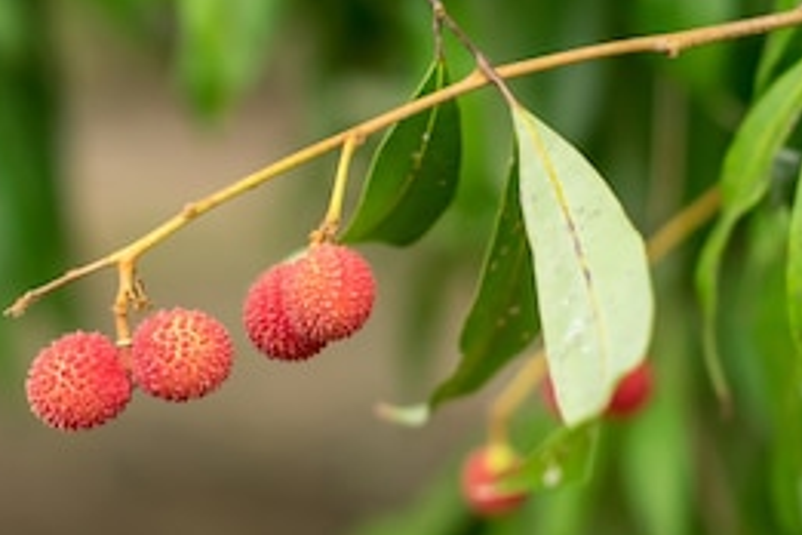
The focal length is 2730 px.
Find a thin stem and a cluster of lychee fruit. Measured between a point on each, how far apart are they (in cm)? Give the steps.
Thin stem: at (539, 69), depth ≈ 68.6 cm
Cluster of lychee fruit: at (204, 339), depth ≈ 72.1 cm
Difference in the image plane ≈ 11.1 cm
Depth difference = 72.1 − 68.6 = 3.5 cm
Distance = √(difference in the image plane² + depth difference²) = √(11.1² + 3.5²) = 11.6 cm
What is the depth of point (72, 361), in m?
0.724
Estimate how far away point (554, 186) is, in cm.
70.7
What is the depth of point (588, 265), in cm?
69.6
